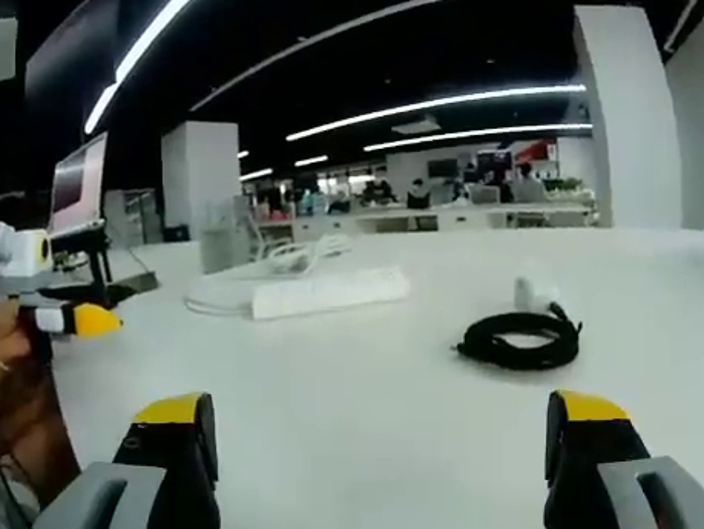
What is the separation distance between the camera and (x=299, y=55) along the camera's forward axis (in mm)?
3298

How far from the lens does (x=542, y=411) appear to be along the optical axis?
159mm

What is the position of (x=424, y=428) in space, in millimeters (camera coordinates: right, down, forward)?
(41, 99, 174)

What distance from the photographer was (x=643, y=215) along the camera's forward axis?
200.6 centimetres

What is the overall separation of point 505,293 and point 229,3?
3.26 metres

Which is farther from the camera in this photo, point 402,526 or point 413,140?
point 413,140

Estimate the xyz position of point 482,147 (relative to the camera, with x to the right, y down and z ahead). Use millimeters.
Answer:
(2099, -1911, 4747)

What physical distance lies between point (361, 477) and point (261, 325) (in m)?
0.27

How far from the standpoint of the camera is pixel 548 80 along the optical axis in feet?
11.06

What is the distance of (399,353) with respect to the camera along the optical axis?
269 mm

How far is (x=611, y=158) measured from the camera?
2.06 m

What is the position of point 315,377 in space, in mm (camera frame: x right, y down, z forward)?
(-30, 90, 247)

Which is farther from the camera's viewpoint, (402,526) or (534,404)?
(534,404)

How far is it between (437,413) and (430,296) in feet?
0.78

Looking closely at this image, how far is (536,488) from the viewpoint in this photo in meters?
0.11

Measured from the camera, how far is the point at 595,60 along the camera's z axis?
6.167 ft

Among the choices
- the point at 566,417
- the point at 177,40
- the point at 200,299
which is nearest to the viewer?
the point at 566,417

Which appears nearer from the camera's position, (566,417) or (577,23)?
(566,417)

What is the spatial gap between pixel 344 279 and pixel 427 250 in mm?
402

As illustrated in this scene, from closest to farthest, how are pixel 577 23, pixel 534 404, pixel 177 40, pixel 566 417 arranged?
pixel 566 417 → pixel 534 404 → pixel 577 23 → pixel 177 40

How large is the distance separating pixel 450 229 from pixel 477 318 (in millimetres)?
2295

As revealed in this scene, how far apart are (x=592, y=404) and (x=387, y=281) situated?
1.142 feet

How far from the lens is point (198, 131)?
4293mm
